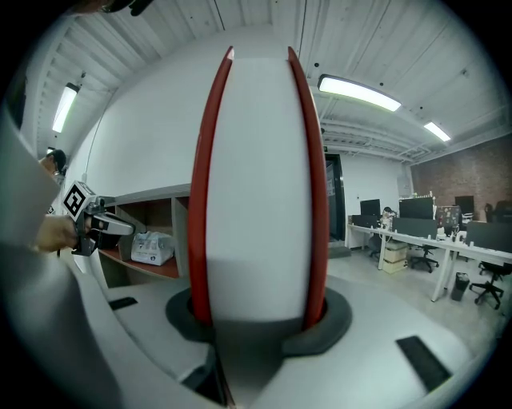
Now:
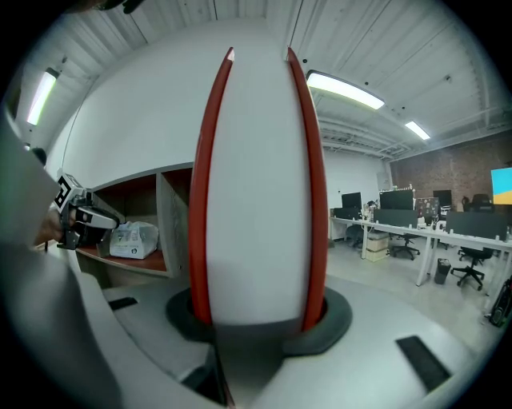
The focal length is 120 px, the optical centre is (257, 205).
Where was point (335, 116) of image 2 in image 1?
[352, 119]
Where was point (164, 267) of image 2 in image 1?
[177, 274]
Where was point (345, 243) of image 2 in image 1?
[362, 252]
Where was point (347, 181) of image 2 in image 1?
[366, 187]
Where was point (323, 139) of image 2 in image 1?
[340, 142]
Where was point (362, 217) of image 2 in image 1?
[381, 226]
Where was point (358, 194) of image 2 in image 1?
[377, 201]
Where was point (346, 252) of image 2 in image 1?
[362, 262]
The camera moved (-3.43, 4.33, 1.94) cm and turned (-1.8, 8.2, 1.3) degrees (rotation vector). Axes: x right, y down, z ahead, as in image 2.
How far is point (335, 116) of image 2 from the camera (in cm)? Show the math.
Match in image 1: (352, 119)
Lens distortion: too large to triangulate
Depth by eye ≈ 186.2 cm
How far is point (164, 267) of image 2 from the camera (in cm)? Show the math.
Match in image 1: (177, 274)
Lens distortion: too large to triangulate
Depth by eye ≈ 22.6 cm
